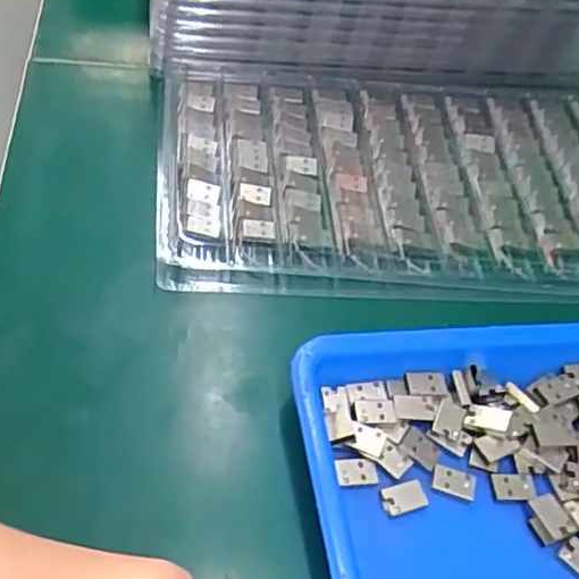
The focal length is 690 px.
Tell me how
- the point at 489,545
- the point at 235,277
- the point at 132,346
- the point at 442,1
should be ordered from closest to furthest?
the point at 489,545 → the point at 132,346 → the point at 235,277 → the point at 442,1

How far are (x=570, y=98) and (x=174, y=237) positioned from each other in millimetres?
288

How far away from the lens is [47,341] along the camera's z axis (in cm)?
31.4

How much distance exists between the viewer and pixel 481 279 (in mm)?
378

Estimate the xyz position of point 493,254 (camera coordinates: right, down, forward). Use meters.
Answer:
(0.106, -0.017, 0.388)

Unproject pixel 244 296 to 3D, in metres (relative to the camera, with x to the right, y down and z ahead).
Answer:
(-0.024, 0.004, 0.353)

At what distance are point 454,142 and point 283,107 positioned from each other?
10.4 cm

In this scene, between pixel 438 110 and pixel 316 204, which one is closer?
pixel 316 204

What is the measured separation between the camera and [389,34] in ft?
1.480

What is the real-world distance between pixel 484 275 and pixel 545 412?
8.4cm

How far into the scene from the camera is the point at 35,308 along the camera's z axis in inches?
12.80

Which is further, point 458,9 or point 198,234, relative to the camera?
point 458,9

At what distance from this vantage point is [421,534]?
28.8cm

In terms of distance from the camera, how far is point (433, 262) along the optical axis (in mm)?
367

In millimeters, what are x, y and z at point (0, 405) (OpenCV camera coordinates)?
(-129, 52, 290)

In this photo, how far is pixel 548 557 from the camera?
11.53 inches

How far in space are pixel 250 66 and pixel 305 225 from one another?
0.137m

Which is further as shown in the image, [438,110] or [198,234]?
[438,110]

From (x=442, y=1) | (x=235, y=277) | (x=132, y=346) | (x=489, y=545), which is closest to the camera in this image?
(x=489, y=545)

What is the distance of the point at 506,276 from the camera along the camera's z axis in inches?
15.05

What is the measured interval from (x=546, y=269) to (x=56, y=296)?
0.257 meters

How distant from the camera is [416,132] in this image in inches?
17.15

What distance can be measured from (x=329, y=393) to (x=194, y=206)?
12.8cm
